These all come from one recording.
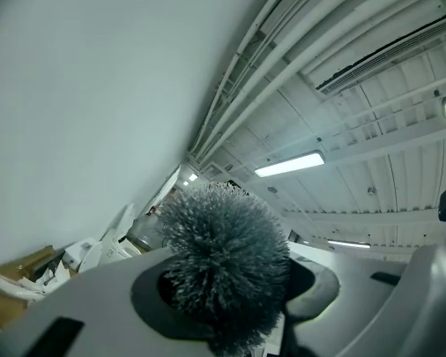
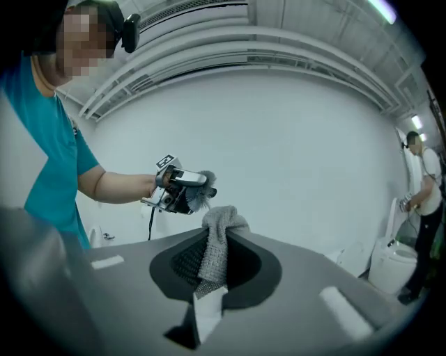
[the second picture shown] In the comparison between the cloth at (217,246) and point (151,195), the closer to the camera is the cloth at (217,246).
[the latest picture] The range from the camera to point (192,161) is 0.83 metres.
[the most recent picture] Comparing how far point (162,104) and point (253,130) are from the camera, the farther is point (162,104).
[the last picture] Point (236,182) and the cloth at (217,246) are 0.68 metres apart.
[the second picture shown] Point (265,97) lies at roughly 0.84 metres from the camera.
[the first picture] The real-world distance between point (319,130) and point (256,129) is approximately 0.88 metres.
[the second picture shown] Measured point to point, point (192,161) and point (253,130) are 0.56 metres apart.
